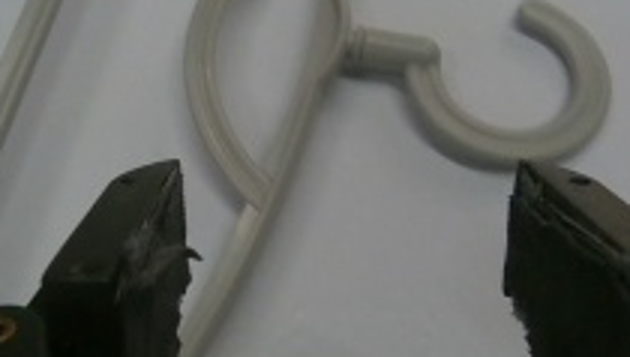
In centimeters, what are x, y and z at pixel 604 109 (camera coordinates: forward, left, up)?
(20.2, -8.8, 2.1)

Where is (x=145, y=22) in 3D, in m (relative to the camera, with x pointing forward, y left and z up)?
(0.231, 0.061, 0.056)

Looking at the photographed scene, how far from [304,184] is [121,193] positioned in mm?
113

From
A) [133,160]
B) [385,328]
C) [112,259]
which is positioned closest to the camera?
[112,259]

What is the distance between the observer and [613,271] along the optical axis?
7.7 centimetres

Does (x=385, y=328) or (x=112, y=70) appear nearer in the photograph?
(x=385, y=328)

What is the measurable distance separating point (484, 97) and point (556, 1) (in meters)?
0.047

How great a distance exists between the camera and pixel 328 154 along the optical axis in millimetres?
205

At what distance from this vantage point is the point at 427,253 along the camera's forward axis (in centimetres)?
19.0

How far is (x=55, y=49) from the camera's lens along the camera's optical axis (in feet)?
0.750

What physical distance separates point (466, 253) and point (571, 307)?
10.5cm

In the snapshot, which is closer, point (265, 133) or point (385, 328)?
point (385, 328)

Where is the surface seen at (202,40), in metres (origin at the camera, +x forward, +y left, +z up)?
(0.222, 0.039, 0.047)

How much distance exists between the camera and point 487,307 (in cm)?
18.3

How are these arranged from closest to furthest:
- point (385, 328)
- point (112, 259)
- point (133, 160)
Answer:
point (112, 259) < point (385, 328) < point (133, 160)

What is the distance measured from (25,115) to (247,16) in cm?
8.4

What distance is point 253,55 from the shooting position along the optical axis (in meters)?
0.222

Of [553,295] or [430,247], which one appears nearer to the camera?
[553,295]

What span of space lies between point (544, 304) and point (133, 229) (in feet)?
0.185

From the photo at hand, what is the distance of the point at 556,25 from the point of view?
0.216 meters

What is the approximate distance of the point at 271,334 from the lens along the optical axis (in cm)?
18.3

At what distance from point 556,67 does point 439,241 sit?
0.072 m

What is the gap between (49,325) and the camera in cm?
7.0
